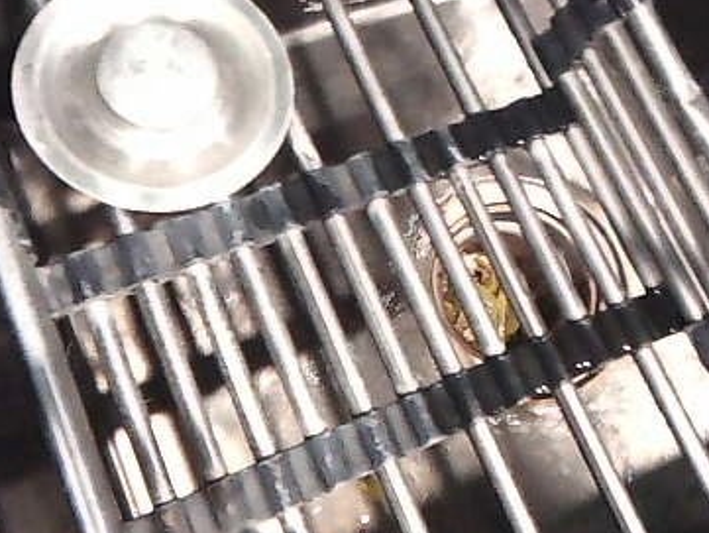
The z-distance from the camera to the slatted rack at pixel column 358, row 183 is 29.6 centimeters.
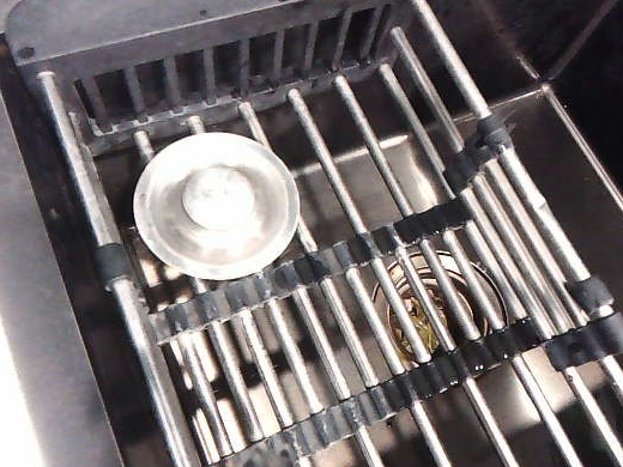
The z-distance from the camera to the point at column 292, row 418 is 26.9 centimeters.
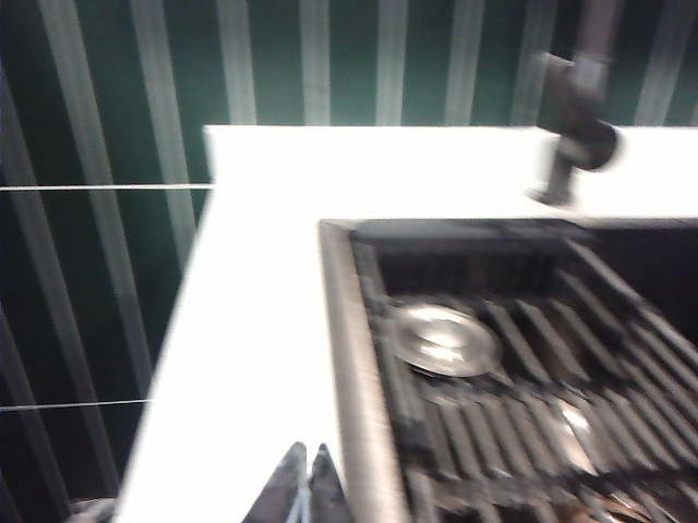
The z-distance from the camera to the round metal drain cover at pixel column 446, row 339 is 38.7 centimeters.
